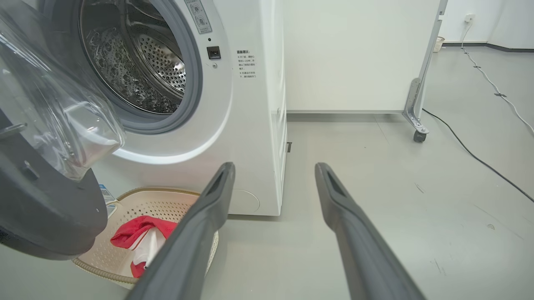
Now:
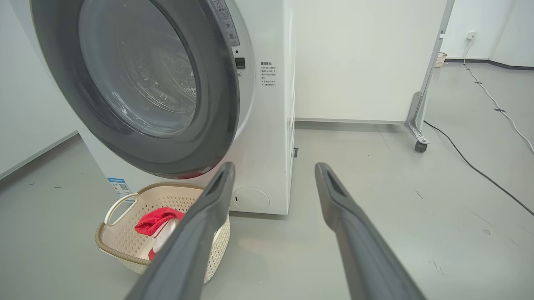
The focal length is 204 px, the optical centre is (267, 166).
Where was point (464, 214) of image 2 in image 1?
[467, 208]
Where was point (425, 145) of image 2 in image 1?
[424, 134]
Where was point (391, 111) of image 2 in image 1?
[388, 100]
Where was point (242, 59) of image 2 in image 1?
[216, 48]
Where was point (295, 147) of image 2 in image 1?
[288, 141]
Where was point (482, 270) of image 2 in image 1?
[487, 269]
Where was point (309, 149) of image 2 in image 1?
[303, 143]
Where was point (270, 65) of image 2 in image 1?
[248, 53]
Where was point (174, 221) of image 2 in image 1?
[154, 231]
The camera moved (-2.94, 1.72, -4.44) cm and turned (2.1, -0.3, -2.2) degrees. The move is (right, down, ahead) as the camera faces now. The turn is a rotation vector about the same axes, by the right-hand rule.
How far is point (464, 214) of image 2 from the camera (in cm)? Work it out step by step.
In image 1: (467, 208)
Lens distortion: too large to triangulate
Depth ≈ 62.6 cm
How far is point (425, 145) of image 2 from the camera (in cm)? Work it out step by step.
In image 1: (424, 134)
Lens distortion: small
Corrected for the turn = (424, 134) rotated by (-2.1, 0.3, 2.2) degrees = (426, 148)
Parallax in y = 148 - 145 = 3 px, too small to triangulate
Depth ≈ 89.0 cm
